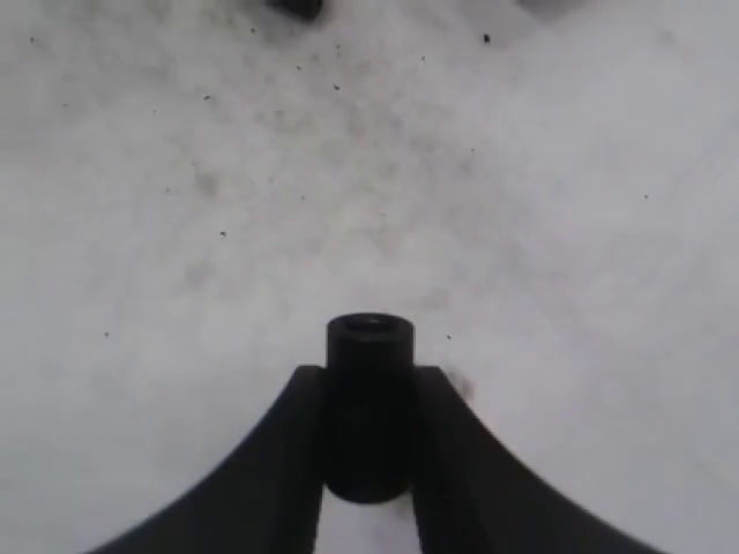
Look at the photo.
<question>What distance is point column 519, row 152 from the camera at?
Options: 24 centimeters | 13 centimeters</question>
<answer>24 centimeters</answer>
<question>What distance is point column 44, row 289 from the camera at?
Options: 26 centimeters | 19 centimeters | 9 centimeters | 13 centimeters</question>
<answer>19 centimeters</answer>
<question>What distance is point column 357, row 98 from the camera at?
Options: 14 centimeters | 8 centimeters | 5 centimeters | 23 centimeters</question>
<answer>23 centimeters</answer>
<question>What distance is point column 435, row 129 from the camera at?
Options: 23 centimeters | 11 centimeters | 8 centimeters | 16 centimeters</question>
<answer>23 centimeters</answer>
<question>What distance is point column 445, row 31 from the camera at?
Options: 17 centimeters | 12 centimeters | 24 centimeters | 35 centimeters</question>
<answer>24 centimeters</answer>
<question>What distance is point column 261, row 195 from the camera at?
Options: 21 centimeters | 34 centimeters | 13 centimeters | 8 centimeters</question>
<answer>21 centimeters</answer>
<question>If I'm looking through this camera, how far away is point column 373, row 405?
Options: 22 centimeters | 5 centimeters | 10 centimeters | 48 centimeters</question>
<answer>10 centimeters</answer>
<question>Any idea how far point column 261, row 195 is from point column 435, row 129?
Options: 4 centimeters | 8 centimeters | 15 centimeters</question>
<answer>8 centimeters</answer>
